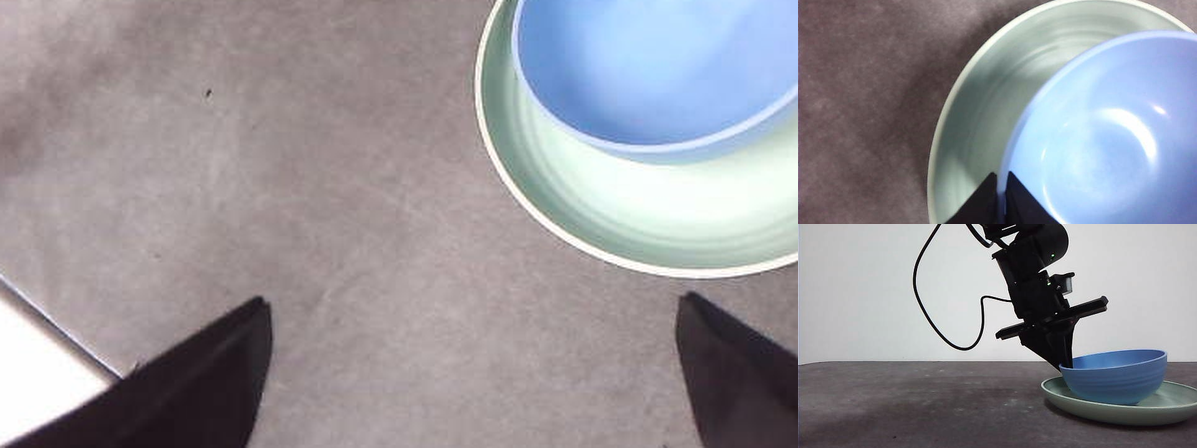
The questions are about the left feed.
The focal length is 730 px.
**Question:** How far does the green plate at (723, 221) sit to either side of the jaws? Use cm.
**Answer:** right 10.7

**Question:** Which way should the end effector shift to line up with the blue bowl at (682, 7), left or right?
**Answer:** right

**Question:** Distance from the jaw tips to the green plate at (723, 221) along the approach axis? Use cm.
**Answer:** 18.0

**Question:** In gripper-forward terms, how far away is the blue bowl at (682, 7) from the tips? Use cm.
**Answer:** 25.2

